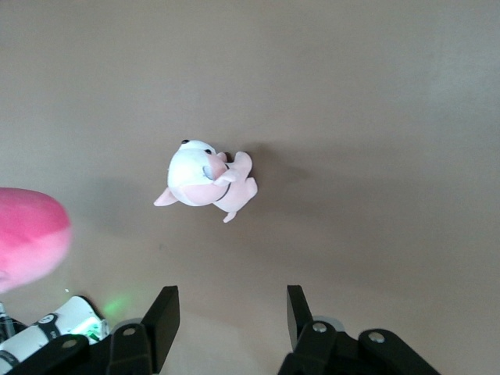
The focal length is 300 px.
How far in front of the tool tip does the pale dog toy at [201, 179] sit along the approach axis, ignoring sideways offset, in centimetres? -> 32.1 centimetres
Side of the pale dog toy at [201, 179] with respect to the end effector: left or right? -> Left
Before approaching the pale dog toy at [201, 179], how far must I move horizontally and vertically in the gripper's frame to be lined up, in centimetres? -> Left: 6.5 centimetres, then up: 3.8 centimetres
